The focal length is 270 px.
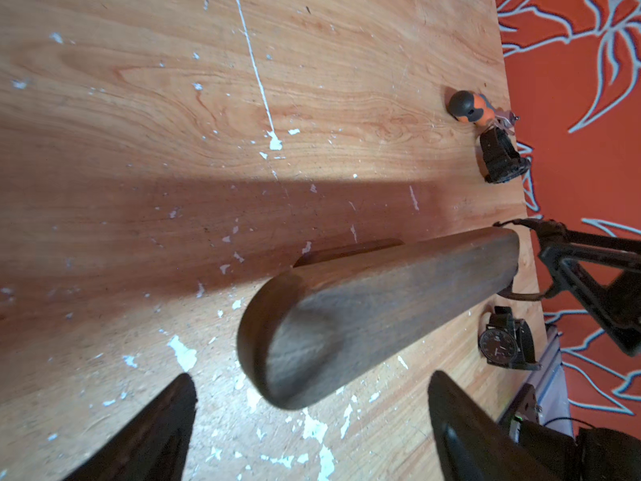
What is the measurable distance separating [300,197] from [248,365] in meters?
0.132

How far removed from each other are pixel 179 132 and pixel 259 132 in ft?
0.175

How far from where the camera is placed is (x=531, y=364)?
0.391 meters

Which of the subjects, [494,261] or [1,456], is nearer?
[1,456]

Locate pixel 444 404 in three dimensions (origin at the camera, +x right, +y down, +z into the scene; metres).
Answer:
(0.038, 0.048, 0.087)

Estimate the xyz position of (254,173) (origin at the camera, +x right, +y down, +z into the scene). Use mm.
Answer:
(-45, -43, 182)

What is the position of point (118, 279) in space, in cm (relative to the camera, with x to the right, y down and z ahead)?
(-10.1, 1.8, 13.1)

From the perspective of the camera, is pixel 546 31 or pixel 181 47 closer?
pixel 181 47

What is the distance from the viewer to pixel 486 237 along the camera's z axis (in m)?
0.204

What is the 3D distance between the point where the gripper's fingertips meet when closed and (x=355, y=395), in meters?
0.150

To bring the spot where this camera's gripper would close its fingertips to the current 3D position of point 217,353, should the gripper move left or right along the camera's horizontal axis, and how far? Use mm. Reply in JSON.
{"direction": "left", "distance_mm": 57}

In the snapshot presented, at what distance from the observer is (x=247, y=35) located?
18.5 centimetres

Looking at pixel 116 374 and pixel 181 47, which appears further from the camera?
pixel 181 47

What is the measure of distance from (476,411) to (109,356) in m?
0.153

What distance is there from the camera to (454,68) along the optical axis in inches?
15.37

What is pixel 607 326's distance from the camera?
9.54 inches

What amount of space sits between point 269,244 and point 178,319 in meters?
0.070

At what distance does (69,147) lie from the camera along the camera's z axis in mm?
122

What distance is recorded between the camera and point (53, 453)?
0.372 feet

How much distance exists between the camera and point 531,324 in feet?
1.645

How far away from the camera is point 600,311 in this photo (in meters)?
0.237

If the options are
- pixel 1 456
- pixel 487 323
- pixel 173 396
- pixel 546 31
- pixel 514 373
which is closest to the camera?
pixel 173 396

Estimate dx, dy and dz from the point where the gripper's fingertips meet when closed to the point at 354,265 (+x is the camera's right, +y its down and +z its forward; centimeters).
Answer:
(1.9, -3.8, 2.3)

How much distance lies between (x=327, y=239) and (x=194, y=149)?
11.3 cm

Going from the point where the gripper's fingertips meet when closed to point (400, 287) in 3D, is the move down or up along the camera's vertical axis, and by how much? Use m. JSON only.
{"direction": "up", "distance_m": 0.027}

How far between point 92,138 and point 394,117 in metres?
0.261

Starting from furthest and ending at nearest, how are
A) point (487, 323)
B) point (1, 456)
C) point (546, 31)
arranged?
point (546, 31)
point (487, 323)
point (1, 456)
